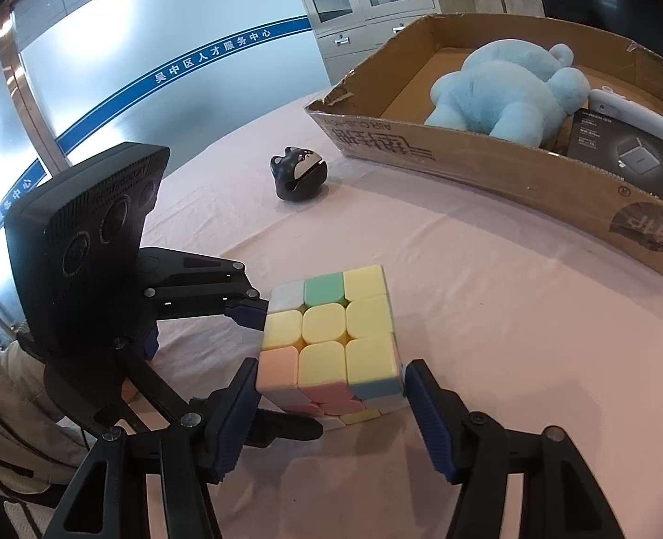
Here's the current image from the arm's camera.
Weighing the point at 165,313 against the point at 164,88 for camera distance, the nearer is the point at 165,313.
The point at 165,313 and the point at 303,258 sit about 126 mm from each other.
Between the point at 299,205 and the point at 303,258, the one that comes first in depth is the point at 303,258.
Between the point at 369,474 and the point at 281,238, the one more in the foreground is the point at 369,474.
